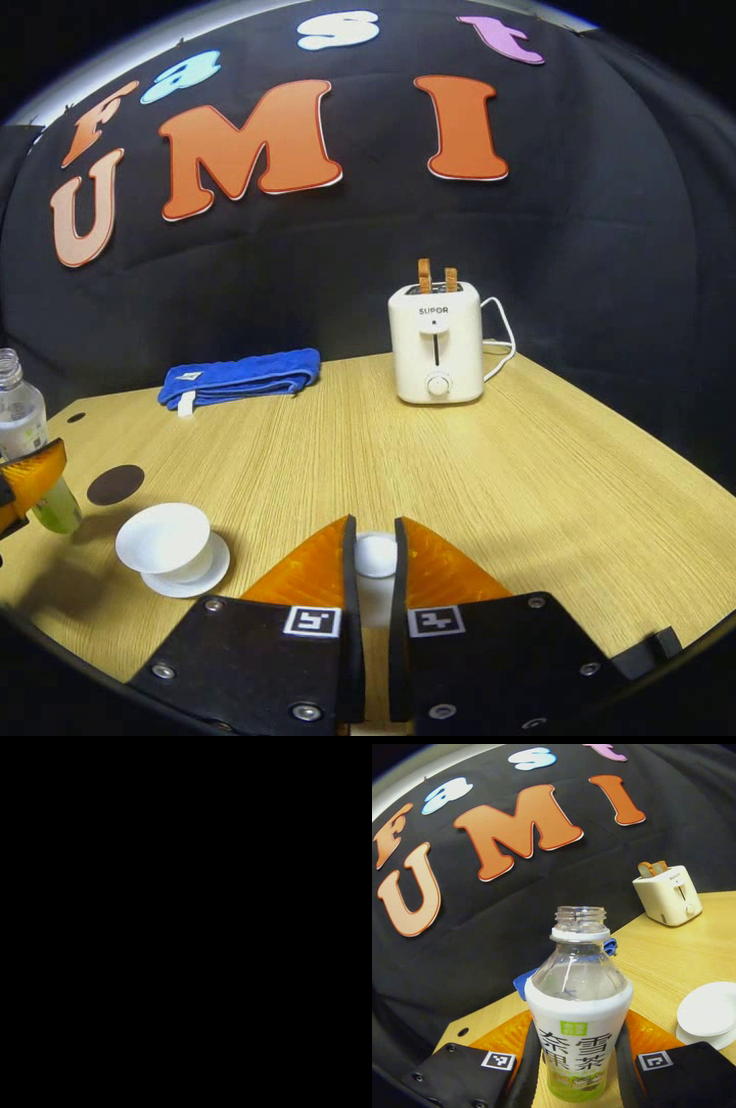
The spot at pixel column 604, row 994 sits 80 mm from the camera.
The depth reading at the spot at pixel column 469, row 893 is 537 mm.
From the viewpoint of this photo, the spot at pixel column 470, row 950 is 558 mm away.
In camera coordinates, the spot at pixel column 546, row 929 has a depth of 595 mm.
